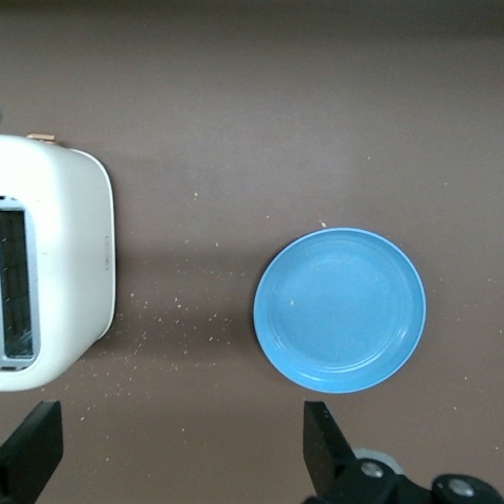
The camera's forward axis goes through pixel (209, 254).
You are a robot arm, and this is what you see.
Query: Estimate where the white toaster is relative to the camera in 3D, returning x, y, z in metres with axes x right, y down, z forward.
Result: [-0.169, -0.036, 0.350]
